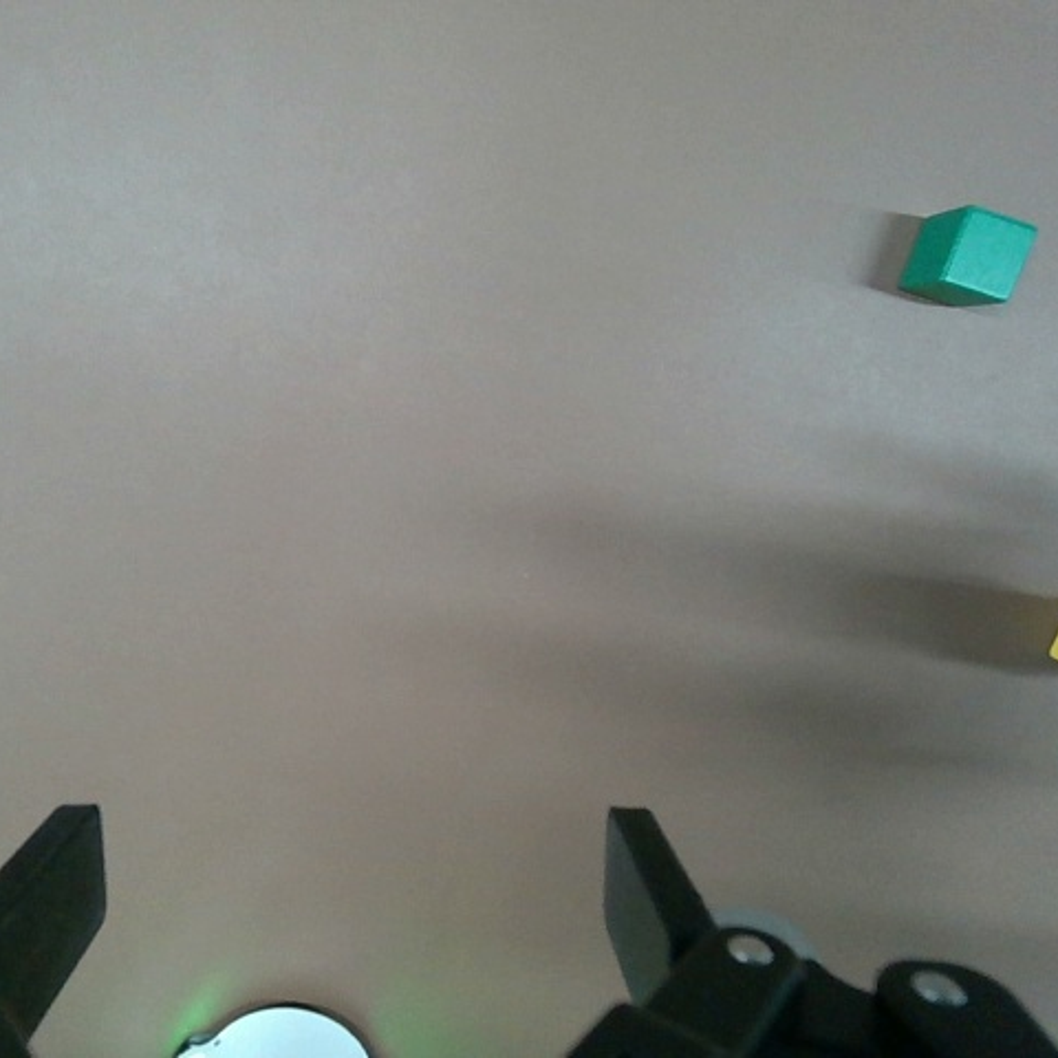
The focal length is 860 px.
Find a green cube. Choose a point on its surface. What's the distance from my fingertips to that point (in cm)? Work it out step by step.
Where the fingertips would meet: pixel (356, 861), depth ≈ 16.4 cm
Green cube: pixel (968, 254), depth ≈ 54.5 cm
Ahead = object depth - fingertip depth = 54.5 - 16.4 = 38.1 cm
Right of the fingertips ≈ 37.0 cm
Down from the fingertips ≈ -24.5 cm
Straight-line distance = √(ahead² + right² + down²) = √(38.1² + 37.0² + (-24.5)²) = 58.5 cm
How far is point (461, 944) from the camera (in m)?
0.703
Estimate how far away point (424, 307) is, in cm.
59.8
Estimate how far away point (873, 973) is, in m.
0.710
